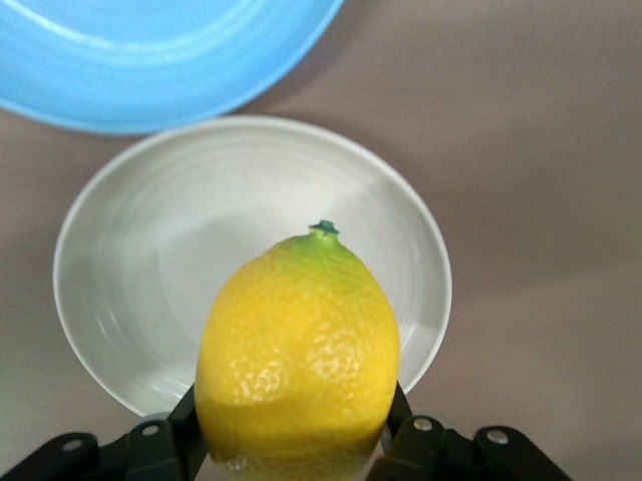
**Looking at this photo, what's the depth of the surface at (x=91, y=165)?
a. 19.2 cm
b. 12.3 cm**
a

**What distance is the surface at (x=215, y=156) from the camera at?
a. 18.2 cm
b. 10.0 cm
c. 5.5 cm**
a

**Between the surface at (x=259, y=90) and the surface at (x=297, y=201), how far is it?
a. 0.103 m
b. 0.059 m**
b

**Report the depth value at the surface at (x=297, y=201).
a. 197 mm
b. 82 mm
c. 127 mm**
a

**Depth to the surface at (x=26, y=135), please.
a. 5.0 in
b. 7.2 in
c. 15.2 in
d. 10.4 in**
b

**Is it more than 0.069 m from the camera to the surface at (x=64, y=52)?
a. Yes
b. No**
a

